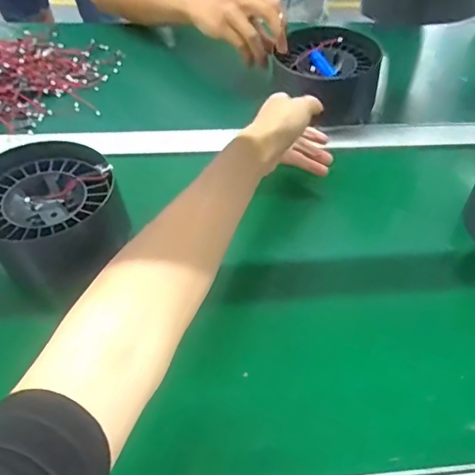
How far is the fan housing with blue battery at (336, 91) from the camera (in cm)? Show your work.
Endpoints: (271, 76), (379, 76)
Real span ≈ 14.5 cm
Span in the image = 379 - 271 = 108 px
Focal length ≈ 450 px
Distance = focal length * real span / span in the image = 450 * 14.5 / 108 = 60.4 cm
